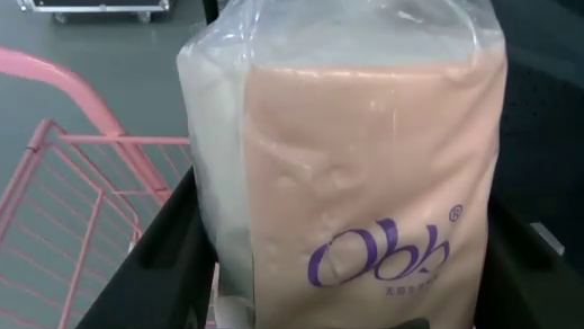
**Compare the spot at (x=0, y=39) with the spot at (x=519, y=187): which one is closer to the camera?**
That's the spot at (x=519, y=187).

**Compare the spot at (x=39, y=6) with the spot at (x=533, y=198): which one is closer to the camera?**
That's the spot at (x=533, y=198).

**Compare the spot at (x=583, y=56) with the spot at (x=538, y=89): which one is closer to the camera?**
That's the spot at (x=583, y=56).

**What's the camera depth reading for the spot at (x=174, y=98)? A rough figure will do.**
Approximately 1761 mm.

**Taking depth into account, what's the distance between the spot at (x=0, y=39) and the spot at (x=174, y=98)? A rough figure will do.**
Roughly 1050 mm.

**What distance is there between the spot at (x=583, y=56) and the spot at (x=519, y=187)? A rough figure will do.**
459 mm or so.

**Please compute the straight-line distance between the spot at (x=538, y=89) and the spot at (x=39, y=6). A rough figure will do.**
Best guess: 2327 mm.

